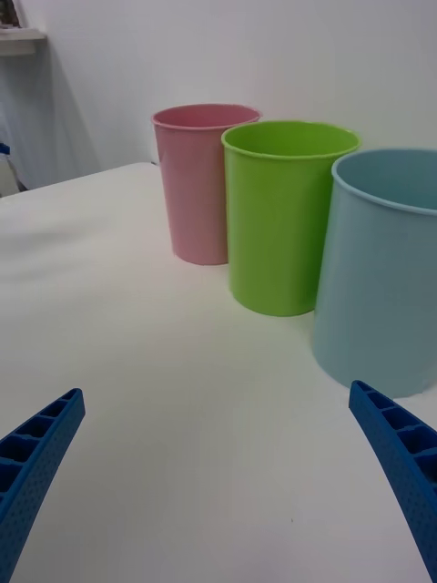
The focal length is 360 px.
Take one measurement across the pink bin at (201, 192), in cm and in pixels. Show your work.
Physical span ≈ 25.4 cm
Edge pixels: (174, 253), (209, 103)
Span in the image = √((209 - 174)² + (253 - 103)²) = 154 px
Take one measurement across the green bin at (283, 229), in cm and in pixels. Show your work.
Physical span ≈ 27.0 cm
Edge pixels: (290, 121), (290, 316)
Span in the image = 316 - 121 = 195 px
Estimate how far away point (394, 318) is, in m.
0.327
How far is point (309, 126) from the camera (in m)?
0.484
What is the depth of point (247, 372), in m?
0.419
